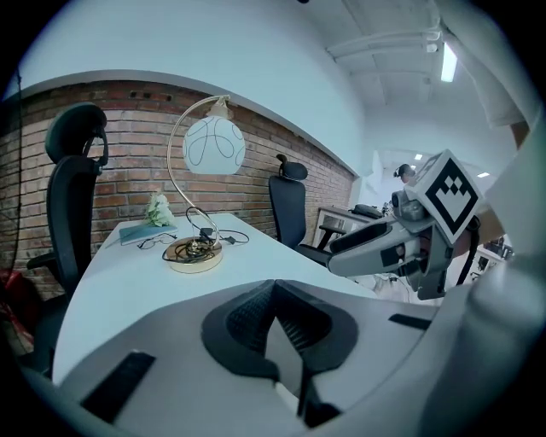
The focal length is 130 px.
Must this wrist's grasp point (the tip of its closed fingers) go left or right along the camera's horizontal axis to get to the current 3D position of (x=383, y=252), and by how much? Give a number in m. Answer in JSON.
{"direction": "right", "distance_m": 0.102}

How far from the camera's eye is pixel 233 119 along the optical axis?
2.180ft

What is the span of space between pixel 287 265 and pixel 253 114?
938mm

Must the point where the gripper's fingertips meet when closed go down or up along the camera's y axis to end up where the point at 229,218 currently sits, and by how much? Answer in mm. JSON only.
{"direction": "up", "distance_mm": 48}

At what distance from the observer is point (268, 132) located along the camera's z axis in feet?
2.80

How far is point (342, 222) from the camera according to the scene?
7.606 ft

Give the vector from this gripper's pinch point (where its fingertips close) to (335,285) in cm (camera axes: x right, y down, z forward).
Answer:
(14.4, 11.4, 16.9)

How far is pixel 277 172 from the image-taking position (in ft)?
3.35

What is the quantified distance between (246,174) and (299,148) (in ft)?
2.05

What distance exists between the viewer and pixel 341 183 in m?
2.03

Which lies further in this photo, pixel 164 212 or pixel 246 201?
pixel 246 201

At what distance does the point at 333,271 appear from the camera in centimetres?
13.9

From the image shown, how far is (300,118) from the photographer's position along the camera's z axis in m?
0.84

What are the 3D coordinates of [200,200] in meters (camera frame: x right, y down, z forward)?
(-0.427, -0.103, 0.680)

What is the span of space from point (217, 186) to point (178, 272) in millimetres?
596

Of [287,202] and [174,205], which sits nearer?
[174,205]

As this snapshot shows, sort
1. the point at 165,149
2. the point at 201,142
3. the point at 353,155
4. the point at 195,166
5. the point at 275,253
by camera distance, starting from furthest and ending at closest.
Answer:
the point at 353,155, the point at 165,149, the point at 275,253, the point at 195,166, the point at 201,142

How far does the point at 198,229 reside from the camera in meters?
0.50

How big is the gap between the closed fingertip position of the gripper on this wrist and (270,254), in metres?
0.29

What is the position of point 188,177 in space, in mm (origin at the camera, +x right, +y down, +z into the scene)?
(-461, -218, 608)

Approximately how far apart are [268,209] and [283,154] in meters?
0.48

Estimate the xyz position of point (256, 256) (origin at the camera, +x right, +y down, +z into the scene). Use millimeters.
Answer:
(-53, 115, 372)

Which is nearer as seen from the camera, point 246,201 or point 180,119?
point 180,119

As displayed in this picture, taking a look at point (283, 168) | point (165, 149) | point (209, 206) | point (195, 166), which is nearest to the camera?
point (195, 166)

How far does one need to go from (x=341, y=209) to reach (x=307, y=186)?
0.78 m

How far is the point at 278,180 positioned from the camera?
31.93 inches

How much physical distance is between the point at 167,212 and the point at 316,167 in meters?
1.42
